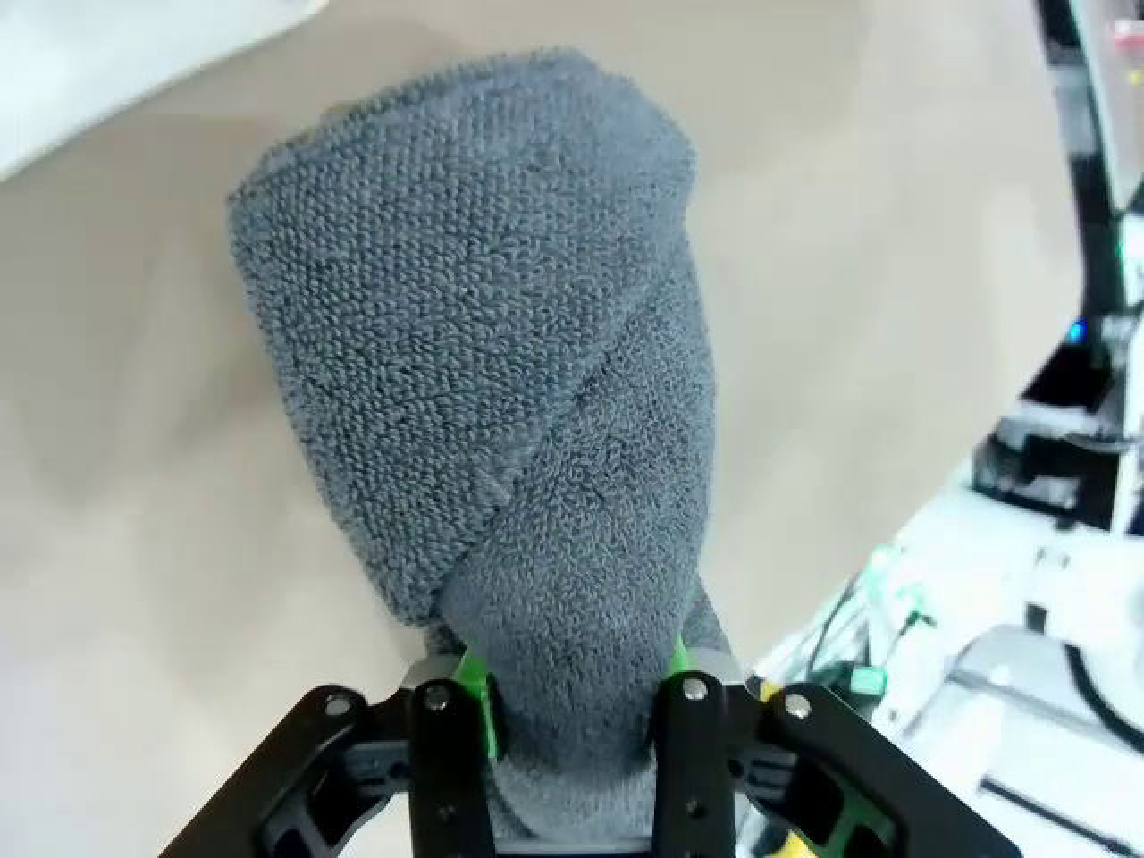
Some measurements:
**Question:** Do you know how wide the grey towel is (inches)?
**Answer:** 2.9

